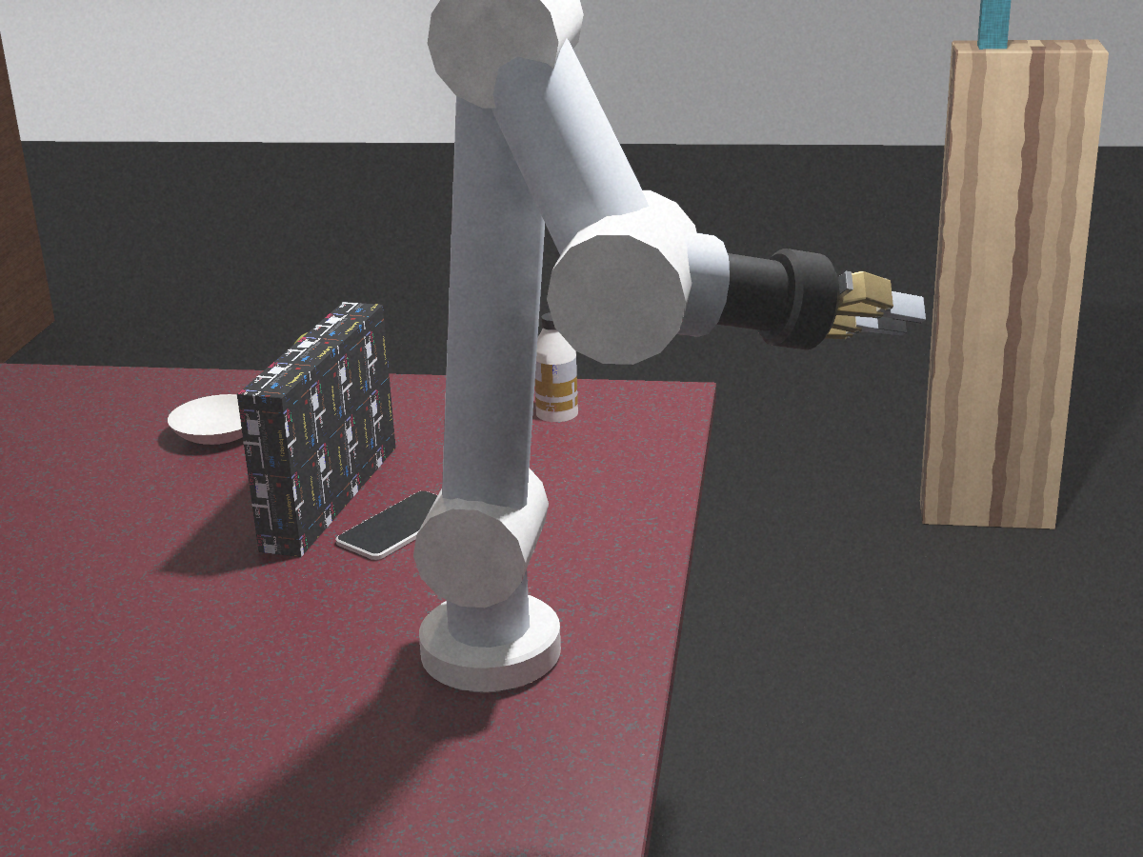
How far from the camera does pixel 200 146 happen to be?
662.4 cm

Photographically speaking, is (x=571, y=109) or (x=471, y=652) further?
(x=471, y=652)

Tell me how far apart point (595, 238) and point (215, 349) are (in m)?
3.521

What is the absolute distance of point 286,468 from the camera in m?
1.691

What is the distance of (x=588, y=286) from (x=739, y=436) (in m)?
2.732

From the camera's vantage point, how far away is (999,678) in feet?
9.502

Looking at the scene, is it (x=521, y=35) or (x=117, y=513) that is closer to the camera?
(x=521, y=35)

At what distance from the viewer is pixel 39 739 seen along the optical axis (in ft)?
4.744

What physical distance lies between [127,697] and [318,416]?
0.396 m

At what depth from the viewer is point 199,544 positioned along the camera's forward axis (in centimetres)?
177.4

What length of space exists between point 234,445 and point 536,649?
68.2 centimetres

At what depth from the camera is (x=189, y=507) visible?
185.7 cm

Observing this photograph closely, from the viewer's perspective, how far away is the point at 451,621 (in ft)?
4.955

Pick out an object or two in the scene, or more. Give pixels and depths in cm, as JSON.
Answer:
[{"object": "bowl", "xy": [208, 420], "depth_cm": 206.6}, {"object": "phone", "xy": [389, 528], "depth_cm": 177.6}]

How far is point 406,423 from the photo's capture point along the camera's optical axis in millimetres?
2051

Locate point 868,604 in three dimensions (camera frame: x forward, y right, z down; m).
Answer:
(3.146, 0.601, 0.356)

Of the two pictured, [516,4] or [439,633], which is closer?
[516,4]

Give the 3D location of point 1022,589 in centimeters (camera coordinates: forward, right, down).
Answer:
(317.5, 92.3, 33.0)
